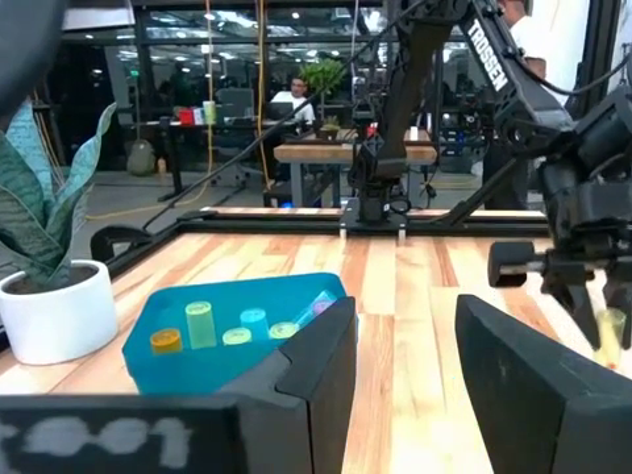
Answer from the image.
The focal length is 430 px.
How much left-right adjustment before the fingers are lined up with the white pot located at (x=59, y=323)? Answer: left: 31.4 centimetres
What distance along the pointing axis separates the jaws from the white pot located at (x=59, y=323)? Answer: 26.0 centimetres
